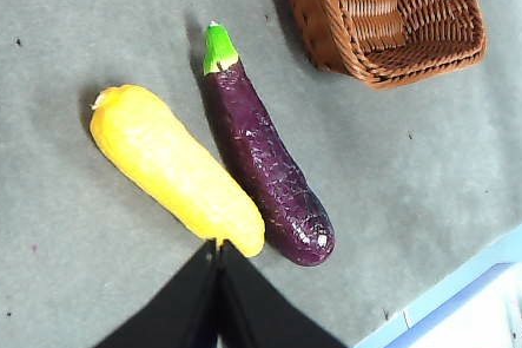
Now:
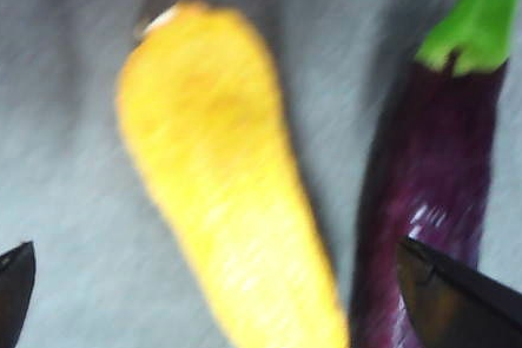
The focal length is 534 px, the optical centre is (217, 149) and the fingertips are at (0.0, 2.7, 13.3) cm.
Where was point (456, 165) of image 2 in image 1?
[249, 105]
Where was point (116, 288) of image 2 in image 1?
[138, 257]
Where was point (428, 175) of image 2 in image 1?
[240, 115]
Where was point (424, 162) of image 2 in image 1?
[235, 110]
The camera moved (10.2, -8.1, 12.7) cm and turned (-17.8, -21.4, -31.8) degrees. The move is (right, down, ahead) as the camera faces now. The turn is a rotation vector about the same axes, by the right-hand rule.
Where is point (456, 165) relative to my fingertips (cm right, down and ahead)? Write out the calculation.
Match in image 1: (249, 105)
Lens distortion: small
Corrected for the turn = (249, 105) rotated by (17.8, 21.4, 31.8) degrees = (539, 11)
Disparity in y = 11 - 165 = -154 px
Pixels from centre = 11 - 149 = -138 px
Depth = (focal length * move down - pixels from centre * move ahead) / disparity = (534 * (-8.1) - (-138) * 12.7) / (-154) = (-4325.4 - (-1752.6)) / (-154) = -2572.8 / (-154) = 16.7 cm
Right of the camera = (x - centre x) * depth / focal length = (456 - 217) * 16.7 / 534 = 7.5 cm
Down from the camera = (y - centre y) * depth / focal length = (165 - 149) * 16.7 / 534 = 0.5 cm
From the fingertips = (right, down, depth) - fingertips = (7.5, 0.5, 16.7) - (0.0, 2.7, 13.3) = (7.5, -2.2, 3.4) cm
Would the fingertips close on that exact spot? no
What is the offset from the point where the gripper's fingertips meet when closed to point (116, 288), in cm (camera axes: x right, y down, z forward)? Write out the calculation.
Match in image 1: (138, 257)
Lens distortion: small
Corrected for the turn = (138, 257) rotated by (17.8, 21.4, 31.8) degrees = (332, 94)
Disparity in x = 332 - 116 = 216 px
Pixels from centre = 332 - 217 = 115 px
Depth = (focal length * move right - pixels from centre * move ahead) / disparity = (534 * 10.2 - 115 * 12.7) / 216 = (5446.8 - 1460.5) / 216 = 3986.3 / 216 = 18.5 cm
Right of the camera = (x - centre x) * depth / focal length = (116 - 217) * 18.5 / 534 = -3.5 cm
Down from the camera = (y - centre y) * depth / focal length = (288 - 149) * 18.5 / 534 = 4.8 cm
From the fingertips = (right, down, depth) - fingertips = (-3.5, 4.8, 18.5) - (0.0, 2.7, 13.3) = (-3.5, 2.1, 5.2) cm
Would the fingertips close on that exact spot? no
